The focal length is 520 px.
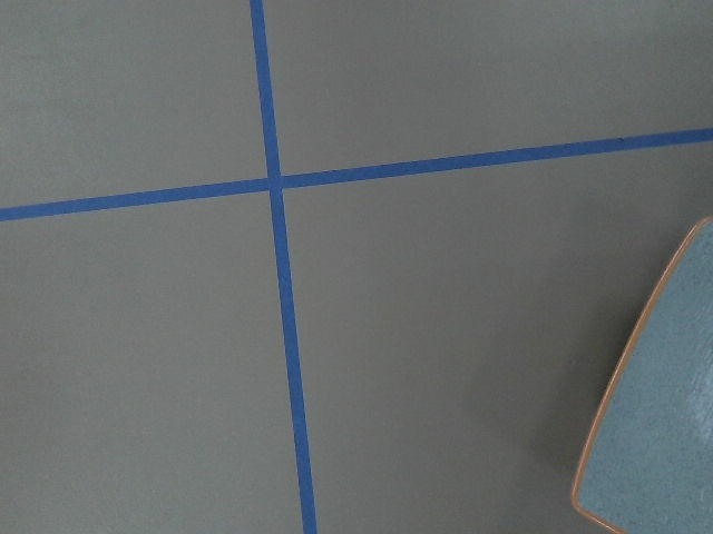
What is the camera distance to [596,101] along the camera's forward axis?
0.396m

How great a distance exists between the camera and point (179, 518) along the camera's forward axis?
15.21 inches

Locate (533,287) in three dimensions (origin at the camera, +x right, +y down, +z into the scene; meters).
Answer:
(0.133, 0.014, 0.390)

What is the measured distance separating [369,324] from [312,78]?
7.70 inches

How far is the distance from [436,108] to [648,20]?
17.9cm

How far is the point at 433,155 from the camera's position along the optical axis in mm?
397

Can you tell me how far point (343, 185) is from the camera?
0.397 m

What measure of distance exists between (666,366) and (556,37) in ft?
0.840

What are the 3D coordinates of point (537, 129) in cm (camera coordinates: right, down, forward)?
(13.9, -10.7, 39.6)

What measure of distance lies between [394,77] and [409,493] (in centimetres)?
31.6

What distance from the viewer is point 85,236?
0.399m

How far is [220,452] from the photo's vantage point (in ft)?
1.275

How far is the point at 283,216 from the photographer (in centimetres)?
39.7

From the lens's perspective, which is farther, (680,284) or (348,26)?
(348,26)

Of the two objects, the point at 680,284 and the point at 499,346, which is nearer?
the point at 680,284

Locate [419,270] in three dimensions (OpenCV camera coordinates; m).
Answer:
(0.048, 0.001, 0.393)

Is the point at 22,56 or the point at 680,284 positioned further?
the point at 22,56

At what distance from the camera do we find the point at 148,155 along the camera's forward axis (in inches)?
15.81

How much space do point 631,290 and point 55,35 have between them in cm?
48.9

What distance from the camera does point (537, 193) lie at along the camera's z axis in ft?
1.291

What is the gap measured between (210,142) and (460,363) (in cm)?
25.6
